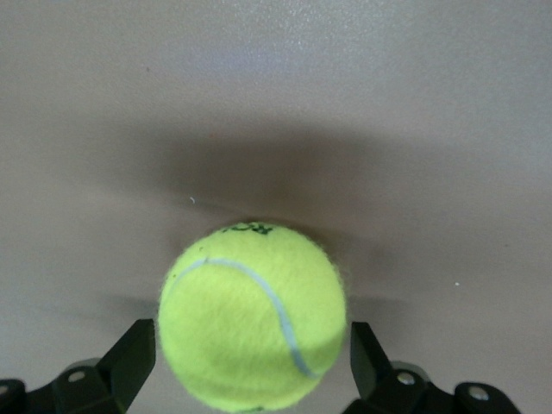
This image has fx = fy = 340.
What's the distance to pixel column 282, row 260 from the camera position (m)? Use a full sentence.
The estimated depth of pixel column 282, row 260 from the camera is 0.112 metres.
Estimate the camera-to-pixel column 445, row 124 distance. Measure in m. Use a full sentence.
From where the picture was taken, pixel column 445, row 124 is about 0.128 metres away.
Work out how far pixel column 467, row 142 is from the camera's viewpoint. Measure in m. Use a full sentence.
Measured from the camera, pixel column 467, row 142 is 0.130 metres away.
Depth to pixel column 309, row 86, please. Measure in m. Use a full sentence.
The depth of pixel column 309, row 86 is 0.126 metres.
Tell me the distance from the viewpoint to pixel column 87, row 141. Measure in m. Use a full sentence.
Pixel column 87, row 141 lies at roughly 0.138 metres from the camera.
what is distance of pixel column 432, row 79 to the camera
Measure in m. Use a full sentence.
Pixel column 432, row 79 lies at roughly 0.123 metres from the camera.
